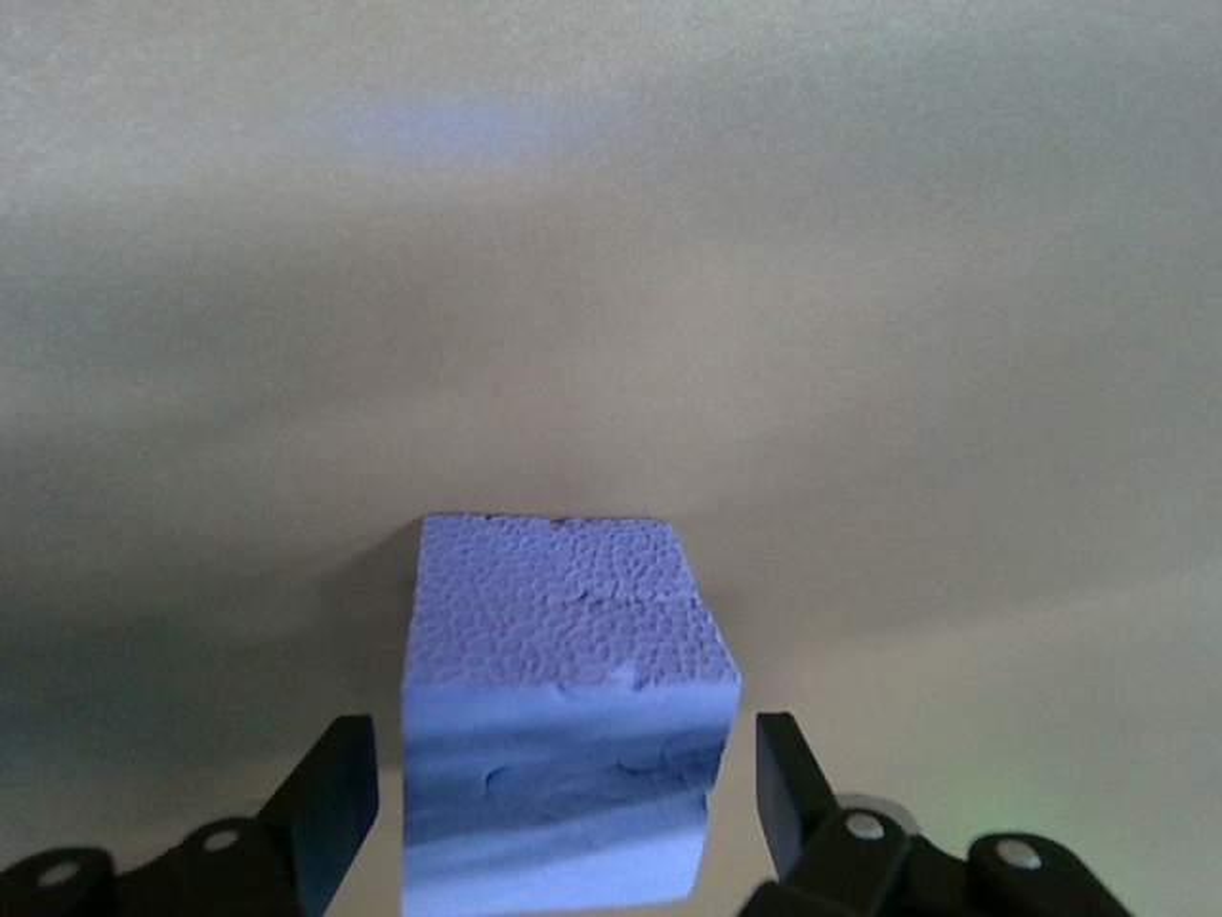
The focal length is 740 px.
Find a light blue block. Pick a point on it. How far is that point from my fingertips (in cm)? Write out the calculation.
Where the fingertips would meet: at (566, 730), depth ≈ 16.4 cm
Light blue block: at (575, 686), depth ≈ 12.4 cm
Ahead = object depth − fingertip depth = 12.4 − 16.4 = -4.0 cm
Right of the fingertips ≈ 0.4 cm
Down from the fingertips ≈ -2.2 cm
Total distance = √(ahead² + right² + down²) = √((-4.0)² + 0.4² + (-2.2)²) = 4.6 cm
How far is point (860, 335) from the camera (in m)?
0.16
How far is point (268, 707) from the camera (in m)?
0.18
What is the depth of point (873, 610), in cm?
19.9
